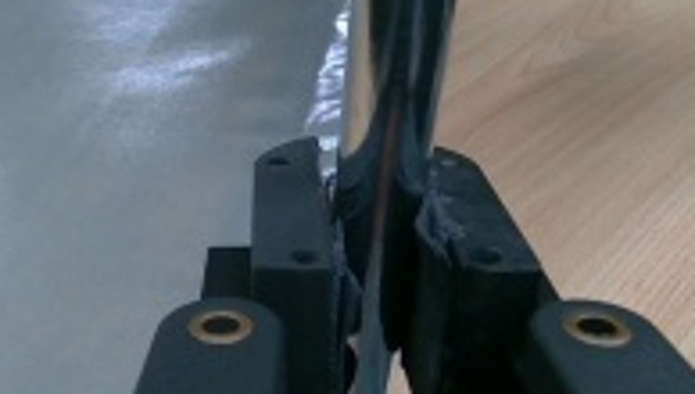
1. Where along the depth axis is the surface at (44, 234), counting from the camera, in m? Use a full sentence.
The distance from the camera to the surface at (44, 234) is 0.223 m.
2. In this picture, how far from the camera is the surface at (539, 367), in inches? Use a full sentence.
In this image, the depth of the surface at (539, 367) is roughly 2.9 in.
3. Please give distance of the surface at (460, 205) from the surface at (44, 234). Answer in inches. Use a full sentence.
The segment joining the surface at (460, 205) and the surface at (44, 234) has a length of 6.6 in.
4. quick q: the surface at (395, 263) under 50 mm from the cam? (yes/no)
No
